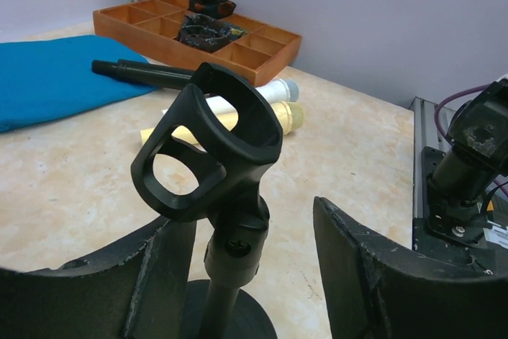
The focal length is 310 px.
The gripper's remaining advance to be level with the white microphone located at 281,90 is thirty-three centimetres.
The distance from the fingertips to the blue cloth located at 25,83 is forty-two centimetres.
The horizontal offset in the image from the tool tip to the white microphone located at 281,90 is four centimetres to the right.
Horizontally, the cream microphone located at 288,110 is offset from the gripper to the right.
